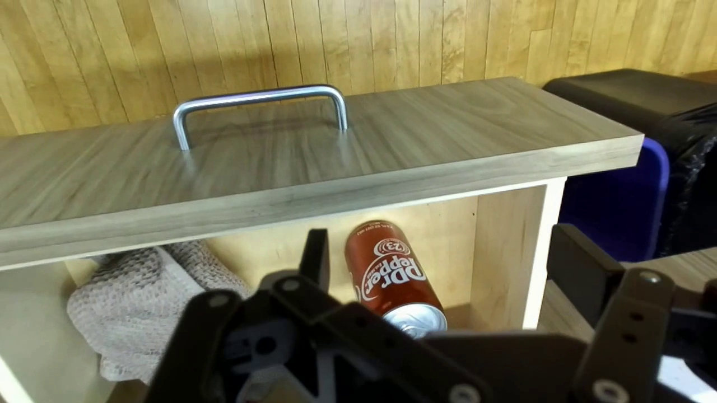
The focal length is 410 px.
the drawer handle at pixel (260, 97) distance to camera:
26.8 centimetres
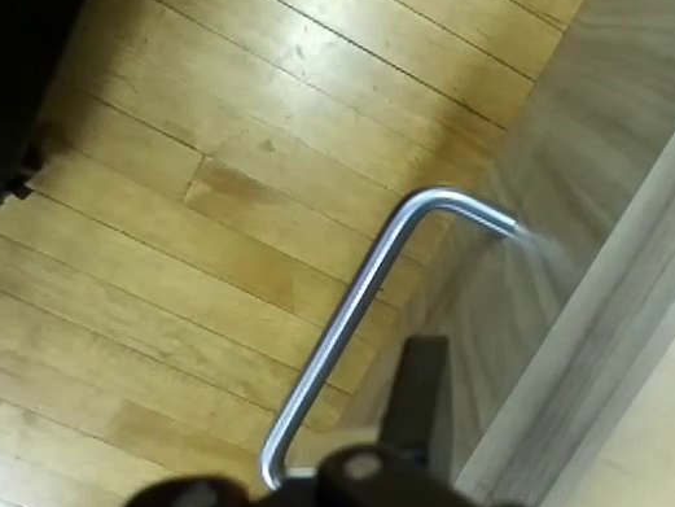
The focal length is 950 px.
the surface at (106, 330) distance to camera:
113.0 centimetres
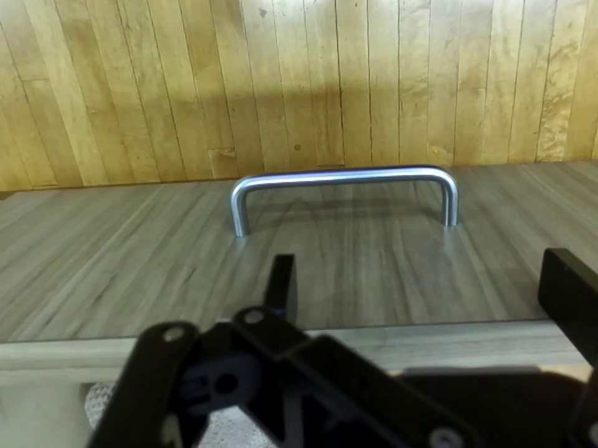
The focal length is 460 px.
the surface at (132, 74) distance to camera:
98.0 centimetres
